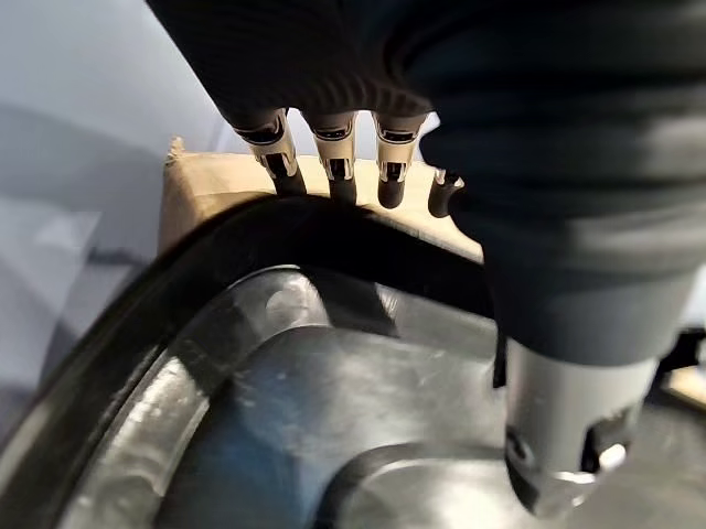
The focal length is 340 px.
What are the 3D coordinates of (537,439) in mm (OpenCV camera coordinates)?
(48, 41, 94)

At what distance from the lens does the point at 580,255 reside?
0.062 meters

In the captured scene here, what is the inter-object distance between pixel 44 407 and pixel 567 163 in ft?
0.582

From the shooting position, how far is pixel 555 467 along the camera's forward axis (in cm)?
9.6

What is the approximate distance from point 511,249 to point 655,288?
2.6cm

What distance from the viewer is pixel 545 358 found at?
0.079 m

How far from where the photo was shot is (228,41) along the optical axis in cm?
8.2

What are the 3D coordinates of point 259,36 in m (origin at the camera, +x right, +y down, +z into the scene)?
(-0.023, -0.057, 0.079)

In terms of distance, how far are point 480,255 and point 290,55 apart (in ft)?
0.413

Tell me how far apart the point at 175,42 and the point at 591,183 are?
0.318 feet

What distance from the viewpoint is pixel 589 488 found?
0.322 feet

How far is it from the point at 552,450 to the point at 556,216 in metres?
0.067

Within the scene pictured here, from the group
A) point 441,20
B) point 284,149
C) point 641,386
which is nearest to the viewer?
point 441,20

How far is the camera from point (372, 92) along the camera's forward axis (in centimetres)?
9.2

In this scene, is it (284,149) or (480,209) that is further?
(284,149)

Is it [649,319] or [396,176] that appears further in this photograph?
[396,176]

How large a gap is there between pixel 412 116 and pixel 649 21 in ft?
0.229

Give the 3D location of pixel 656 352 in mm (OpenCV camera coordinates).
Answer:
(62, 14, 73)

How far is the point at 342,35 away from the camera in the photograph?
0.237ft

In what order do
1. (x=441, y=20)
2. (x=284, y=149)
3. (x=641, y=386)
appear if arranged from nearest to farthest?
1. (x=441, y=20)
2. (x=641, y=386)
3. (x=284, y=149)

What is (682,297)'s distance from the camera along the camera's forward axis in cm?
6.6

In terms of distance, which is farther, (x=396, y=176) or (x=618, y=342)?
(x=396, y=176)

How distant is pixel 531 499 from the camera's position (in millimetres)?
109
